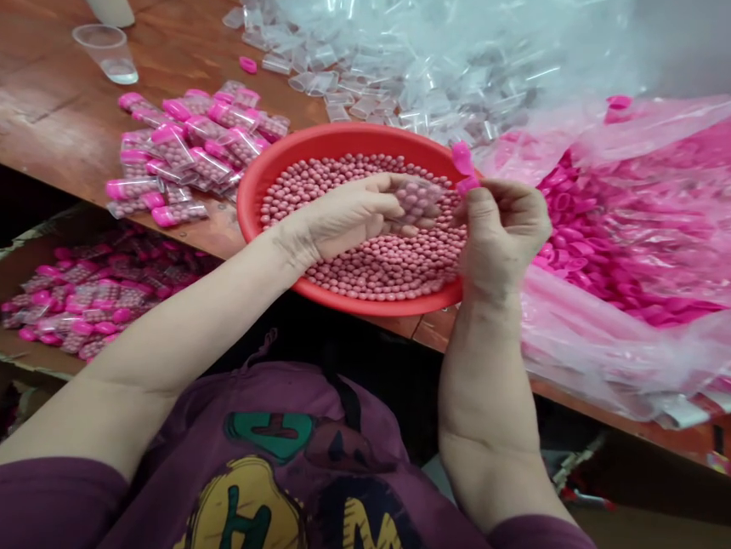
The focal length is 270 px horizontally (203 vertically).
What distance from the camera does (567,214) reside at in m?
0.547

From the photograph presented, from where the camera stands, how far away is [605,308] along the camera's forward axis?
464 mm

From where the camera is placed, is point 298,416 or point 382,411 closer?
point 298,416

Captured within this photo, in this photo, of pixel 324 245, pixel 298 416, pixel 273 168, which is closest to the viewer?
pixel 324 245

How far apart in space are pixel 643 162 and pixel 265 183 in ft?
1.892

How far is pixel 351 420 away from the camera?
33.4 centimetres

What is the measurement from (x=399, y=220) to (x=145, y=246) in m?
0.633

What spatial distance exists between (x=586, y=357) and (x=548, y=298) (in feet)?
0.360

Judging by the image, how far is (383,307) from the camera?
0.287 m

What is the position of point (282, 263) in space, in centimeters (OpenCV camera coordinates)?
(-7.2, -1.3, 22.2)

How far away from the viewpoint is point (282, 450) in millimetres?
211

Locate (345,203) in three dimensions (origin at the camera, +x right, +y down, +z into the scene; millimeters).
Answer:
(-17, -75, 211)

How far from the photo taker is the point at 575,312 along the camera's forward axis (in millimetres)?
463

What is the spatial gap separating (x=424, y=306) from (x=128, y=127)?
1.839 feet

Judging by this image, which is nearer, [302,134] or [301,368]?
[302,134]

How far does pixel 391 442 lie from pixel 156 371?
1.052ft

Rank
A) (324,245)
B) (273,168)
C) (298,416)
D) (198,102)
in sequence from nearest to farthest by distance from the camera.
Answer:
(324,245) → (298,416) → (273,168) → (198,102)

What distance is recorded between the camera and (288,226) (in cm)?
21.2

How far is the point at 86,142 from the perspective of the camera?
1.059ft

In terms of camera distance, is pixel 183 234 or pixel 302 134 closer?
pixel 302 134

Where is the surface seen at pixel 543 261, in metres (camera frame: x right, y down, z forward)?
(0.294, -0.031, 0.520)

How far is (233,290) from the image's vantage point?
20.1 centimetres

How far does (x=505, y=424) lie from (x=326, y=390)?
0.635 feet
